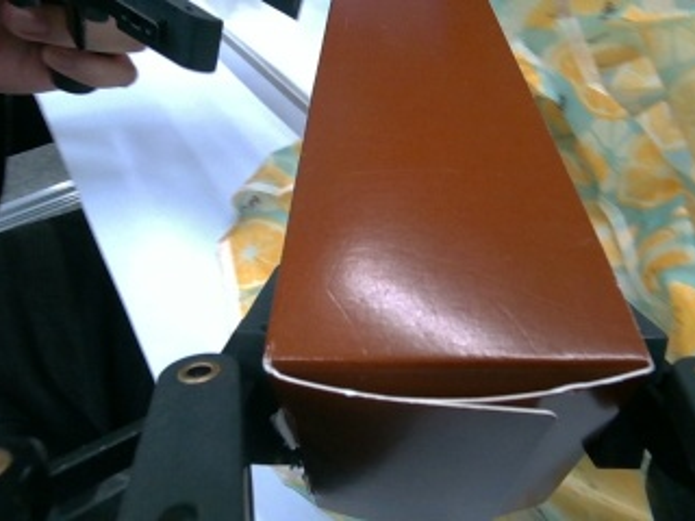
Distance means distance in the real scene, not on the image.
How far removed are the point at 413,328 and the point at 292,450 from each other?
0.106ft

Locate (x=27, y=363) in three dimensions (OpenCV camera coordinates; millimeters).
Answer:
(-219, 71, 339)

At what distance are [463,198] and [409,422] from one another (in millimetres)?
40

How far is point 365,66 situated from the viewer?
123 millimetres

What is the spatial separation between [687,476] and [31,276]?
422mm

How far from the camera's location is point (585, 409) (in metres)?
0.067

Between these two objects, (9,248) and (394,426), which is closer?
(394,426)

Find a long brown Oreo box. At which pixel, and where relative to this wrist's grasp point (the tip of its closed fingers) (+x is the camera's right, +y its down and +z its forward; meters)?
[437,218], offset (-0.002, -0.016, -0.030)

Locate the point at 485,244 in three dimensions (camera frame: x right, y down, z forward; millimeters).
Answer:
(23, -3, 77)

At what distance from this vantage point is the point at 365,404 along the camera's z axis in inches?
2.61

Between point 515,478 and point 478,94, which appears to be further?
point 478,94

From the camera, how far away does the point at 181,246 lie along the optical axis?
280mm

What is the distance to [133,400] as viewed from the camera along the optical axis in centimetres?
35.1

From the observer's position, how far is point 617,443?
0.076m

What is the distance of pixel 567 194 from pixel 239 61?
384 mm

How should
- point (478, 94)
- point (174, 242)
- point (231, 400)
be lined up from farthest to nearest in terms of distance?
point (174, 242)
point (478, 94)
point (231, 400)

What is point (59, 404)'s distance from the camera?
33.1cm

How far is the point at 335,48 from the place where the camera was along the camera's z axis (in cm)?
13.2
